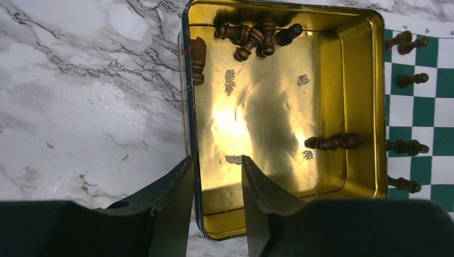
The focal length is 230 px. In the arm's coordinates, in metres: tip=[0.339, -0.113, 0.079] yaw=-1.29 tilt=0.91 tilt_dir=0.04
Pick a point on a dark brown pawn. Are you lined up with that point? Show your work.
Dark brown pawn: pixel (420, 43)
Going straight down, the gripper lands at: (199, 151)
Gap right in the picture ≈ 0.236 m
Gap up in the picture ≈ 0.114 m
Picture right, in the arm's axes = (cos(yaw), sin(yaw)) = (cos(-1.29), sin(-1.29)) = (0.277, -0.961)
Picture up, in the arm's axes = (-sin(yaw), cos(yaw)) = (0.961, 0.277)
Move = gap right × picture right + gap up × picture up = 0.236 × (0.277, -0.961) + 0.114 × (0.961, 0.277) = (0.175, -0.195) m
Target = tip + move = (0.339, -0.113) + (0.175, -0.195) = (0.514, -0.308) m
Distance to move = √(0.175² + (-0.195)²) = 0.262 m
Lined up (within 0.02 m)? 0.262 ≥ 0.02, so no
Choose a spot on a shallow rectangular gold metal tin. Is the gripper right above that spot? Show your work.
Shallow rectangular gold metal tin: pixel (262, 110)
Going straight down, the gripper lands at: (199, 151)
Gap right in the picture ≈ 0.060 m
Gap up in the picture ≈ 0.039 m
Picture right, in the arm's axes = (cos(yaw), sin(yaw)) = (cos(-1.29), sin(-1.29)) = (0.277, -0.961)
Picture up, in the arm's axes = (-sin(yaw), cos(yaw)) = (0.961, 0.277)
Move = gap right × picture right + gap up × picture up = 0.060 × (0.277, -0.961) + 0.039 × (0.961, 0.277) = (0.054, -0.047) m
Target = tip + move = (0.339, -0.113) + (0.054, -0.047) = (0.393, -0.160) m
Distance to move = √(0.054² + (-0.047)²) = 0.072 m
Lined up (within 0.02 m)? 0.072 ≥ 0.02, so no
